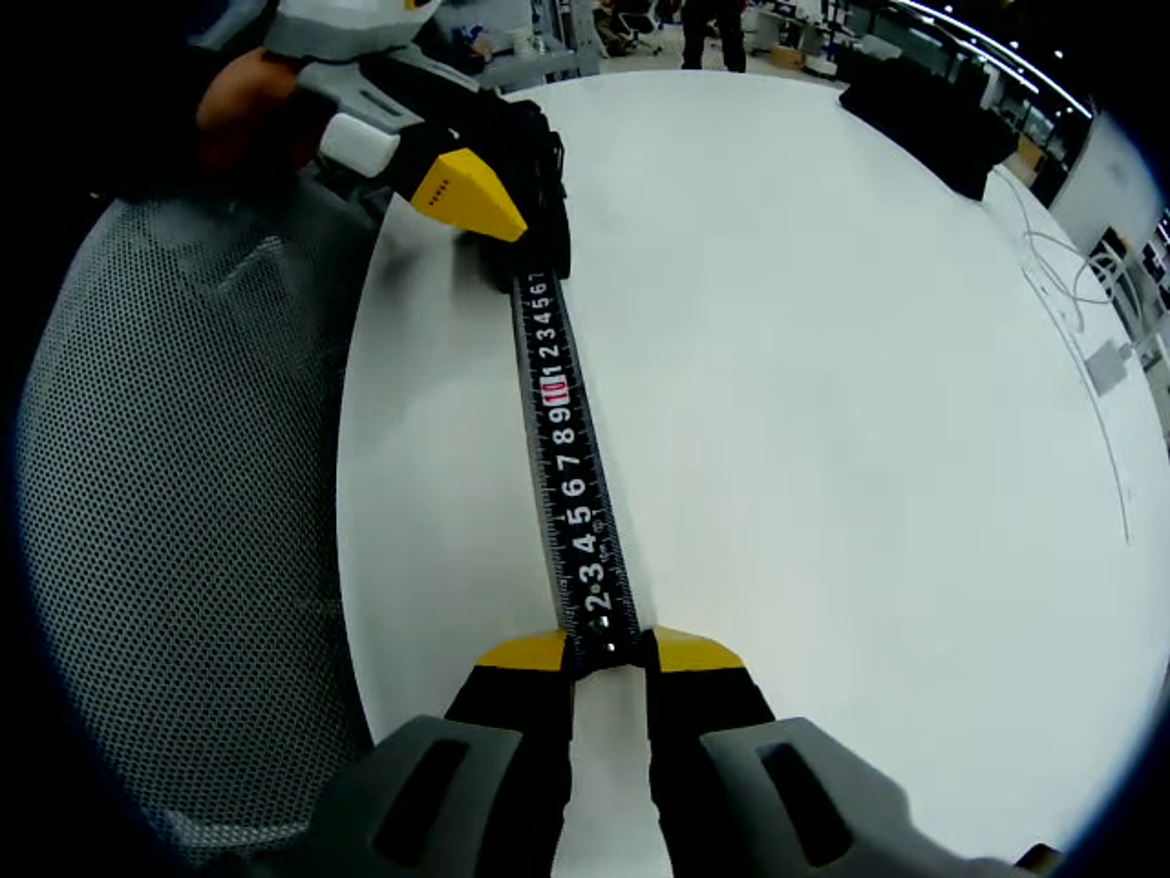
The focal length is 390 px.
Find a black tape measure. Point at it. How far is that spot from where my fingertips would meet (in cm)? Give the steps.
Where the fingertips would meet: at (613, 626), depth ≈ 12.5 cm
Black tape measure: at (587, 566), depth ≈ 12.0 cm
Forward = object depth − fingertip depth = 12.0 − 12.5 = -0.5 cm
Right of the fingertips ≈ -0.9 cm
Down from the fingertips ≈ -2.5 cm
Total distance = √(forward² + right² + down²) = √((-0.5)² + (-0.9)² + (-2.5)²) = 2.7 cm
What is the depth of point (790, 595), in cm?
12.6
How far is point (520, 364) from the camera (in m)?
0.157
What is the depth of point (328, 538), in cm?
15.9
